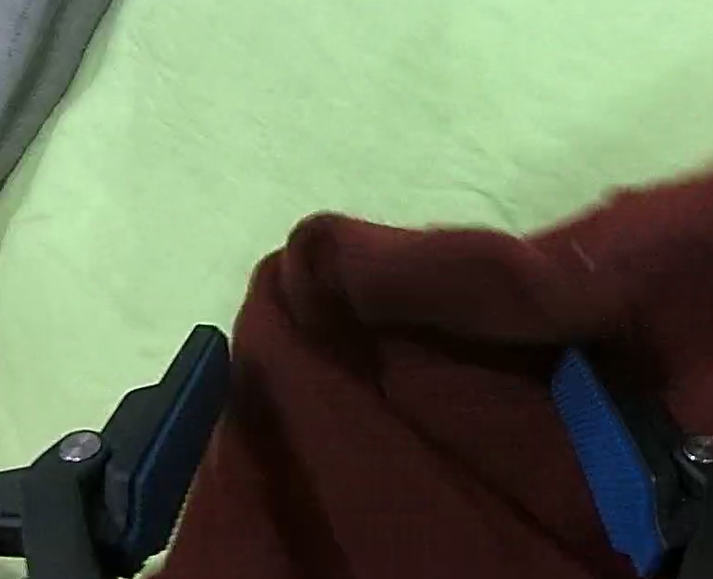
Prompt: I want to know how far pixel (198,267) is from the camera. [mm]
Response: 156 millimeters

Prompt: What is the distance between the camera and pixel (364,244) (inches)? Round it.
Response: 4 inches

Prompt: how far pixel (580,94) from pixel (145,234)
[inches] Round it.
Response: 5 inches

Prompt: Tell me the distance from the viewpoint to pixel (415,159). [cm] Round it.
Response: 12 centimeters

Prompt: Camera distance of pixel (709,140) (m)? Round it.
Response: 0.09 meters

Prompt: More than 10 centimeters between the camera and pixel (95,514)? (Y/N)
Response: N

